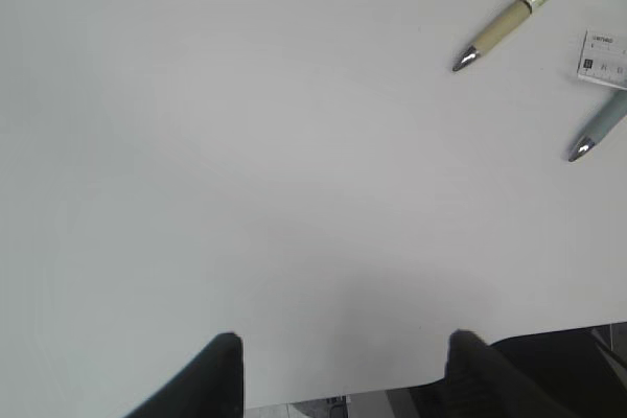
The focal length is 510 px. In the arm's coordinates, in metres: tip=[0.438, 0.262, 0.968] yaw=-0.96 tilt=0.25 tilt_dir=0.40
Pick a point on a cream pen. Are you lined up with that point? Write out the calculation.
Cream pen: at (501, 35)
Spot straight below the gripper: (322, 244)
Gap right in the image ~ 0.105 m
Gap up in the image ~ 0.127 m
Image right, in the arm's axes = (cos(yaw), sin(yaw)) = (cos(-0.96), sin(-0.96)) = (0.574, -0.819)
Image up, in the arm's axes = (-sin(yaw), cos(yaw)) = (0.819, 0.574)
Move = gap right * image right + gap up * image up = 0.105 * (0.574, -0.819) + 0.127 * (0.819, 0.574) = (0.164, -0.013) m
New position = tip + move = (0.438, 0.262) + (0.164, -0.013) = (0.602, 0.249) m
Length of the move = sqrt(0.164**2 + (-0.013)**2) = 0.165 m
Lined up (within 0.02 m)? 0.165 >= 0.02, so no
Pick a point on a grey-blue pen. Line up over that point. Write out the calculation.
Grey-blue pen: at (605, 125)
Spot straight below the gripper: (322, 244)
Gap right in the image ~ 0.173 m
Gap up in the image ~ 0.074 m
Image right, in the arm's axes = (cos(yaw), sin(yaw)) = (cos(-0.96), sin(-0.96)) = (0.574, -0.819)
Image up, in the arm's axes = (-sin(yaw), cos(yaw)) = (0.819, 0.574)
Move = gap right * image right + gap up * image up = 0.173 * (0.574, -0.819) + 0.074 * (0.819, 0.574) = (0.160, -0.099) m
New position = tip + move = (0.438, 0.262) + (0.160, -0.099) = (0.598, 0.163) m
Length of the move = sqrt(0.160**2 + (-0.099)**2) = 0.188 m
Already lined up (within 0.02 m)? 0.188 >= 0.02, so no
